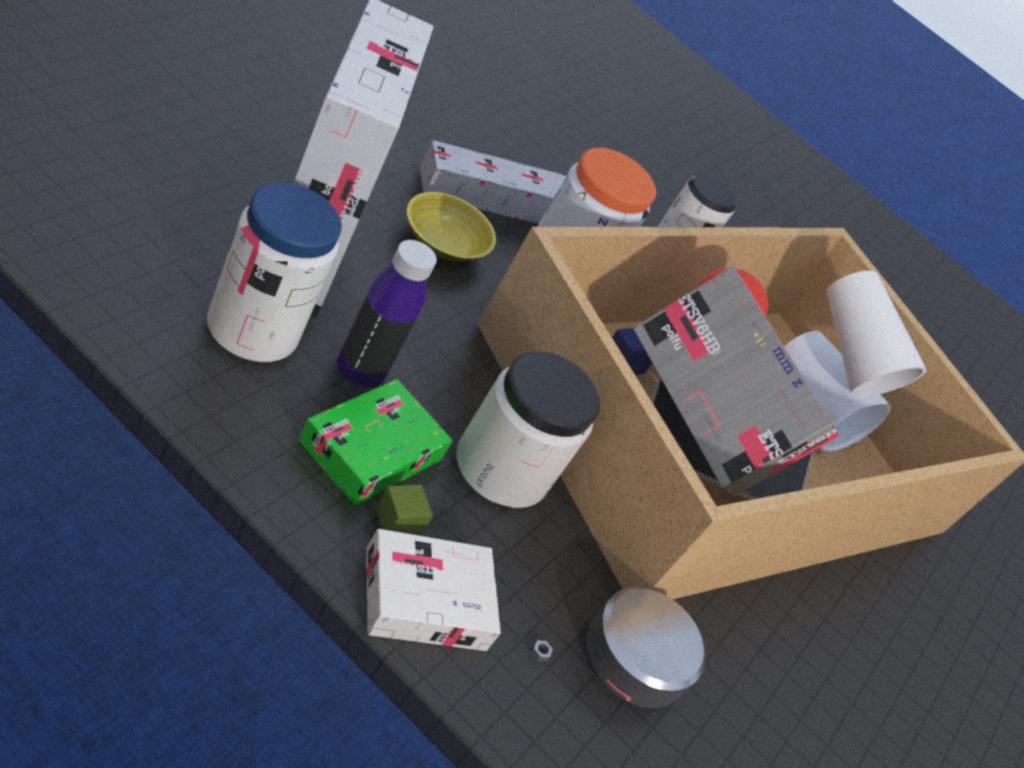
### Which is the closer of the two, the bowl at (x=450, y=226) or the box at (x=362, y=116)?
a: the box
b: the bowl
a: the box

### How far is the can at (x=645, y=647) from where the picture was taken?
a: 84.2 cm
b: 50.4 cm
a: 84.2 cm

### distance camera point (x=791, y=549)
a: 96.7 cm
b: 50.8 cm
a: 96.7 cm

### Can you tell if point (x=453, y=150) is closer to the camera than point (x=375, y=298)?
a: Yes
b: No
b: No

